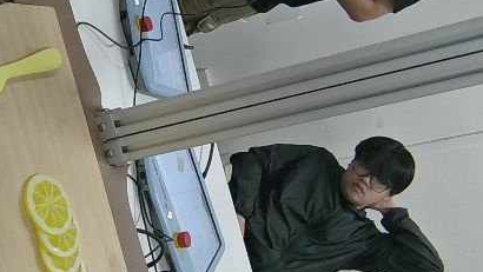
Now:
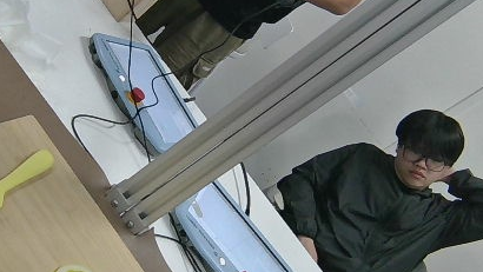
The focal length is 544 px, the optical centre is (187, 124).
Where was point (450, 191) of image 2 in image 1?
[382, 222]
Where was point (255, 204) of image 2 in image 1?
[212, 169]
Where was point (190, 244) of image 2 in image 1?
[146, 188]
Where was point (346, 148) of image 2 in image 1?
[307, 148]
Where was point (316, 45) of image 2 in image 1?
[368, 52]
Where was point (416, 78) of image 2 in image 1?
[391, 106]
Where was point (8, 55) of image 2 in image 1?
out of view
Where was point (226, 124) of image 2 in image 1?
[247, 94]
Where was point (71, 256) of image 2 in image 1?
[49, 166]
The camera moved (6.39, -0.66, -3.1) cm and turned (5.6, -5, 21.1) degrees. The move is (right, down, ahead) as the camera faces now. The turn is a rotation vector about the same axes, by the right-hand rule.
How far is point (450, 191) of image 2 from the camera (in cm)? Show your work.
Match in image 1: (382, 222)
Lens distortion: small
With the camera's turn undone = (382, 222) rotated by (-5.6, 5, -21.1) degrees = (474, 191)
Shift in x = 474 - 450 = 24 px
Pixels from centre = 474 - 187 = 287 px
Depth = (focal length * move right - pixels from centre * move ahead) / shift = (544 * 6.39 - 287 * (-3.1)) / 24 = (3476.16 - (-889.7)) / 24 = 4365.86 / 24 = 181.9 cm
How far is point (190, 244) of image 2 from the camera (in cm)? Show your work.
Match in image 1: (146, 188)
Lens distortion: small
With the camera's turn undone = (146, 188) rotated by (-5.6, 5, -21.1) degrees = (228, 243)
Shift in x = 228 - 190 = 38 px
Pixels from centre = 228 - 187 = 41 px
Depth = (focal length * move right - pixels from centre * move ahead) / shift = (544 * 6.39 - 41 * (-3.1)) / 38 = (3476.16 - (-127.1)) / 38 = 3603.26 / 38 = 94.8 cm
